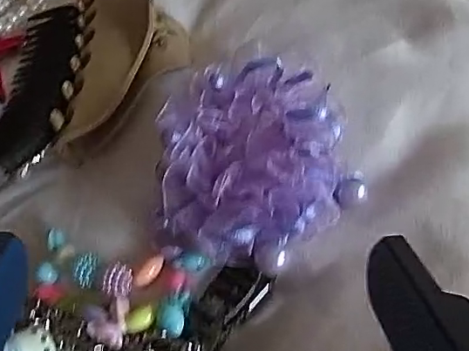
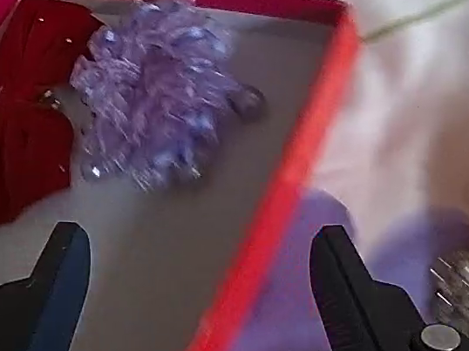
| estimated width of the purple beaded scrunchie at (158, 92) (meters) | 0.067 |
